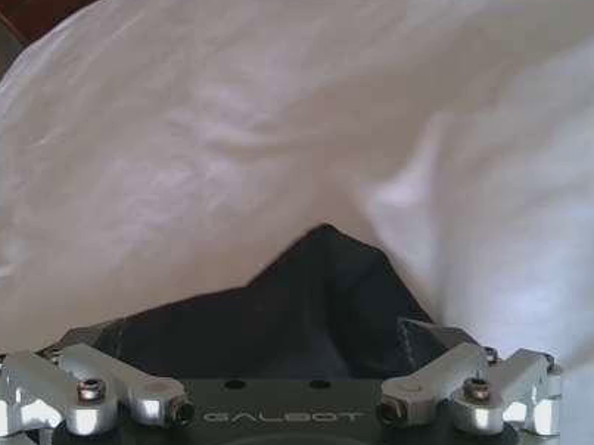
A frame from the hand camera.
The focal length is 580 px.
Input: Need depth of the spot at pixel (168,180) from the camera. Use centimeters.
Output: 53.2 centimeters
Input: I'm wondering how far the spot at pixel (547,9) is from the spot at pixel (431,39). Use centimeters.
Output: 8.3 centimeters
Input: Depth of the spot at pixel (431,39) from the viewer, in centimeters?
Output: 43.5 centimeters
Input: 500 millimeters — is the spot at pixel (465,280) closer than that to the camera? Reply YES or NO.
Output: YES
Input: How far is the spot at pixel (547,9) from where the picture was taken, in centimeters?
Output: 37.5 centimeters
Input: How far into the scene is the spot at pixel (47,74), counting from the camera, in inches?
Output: 44.5 inches
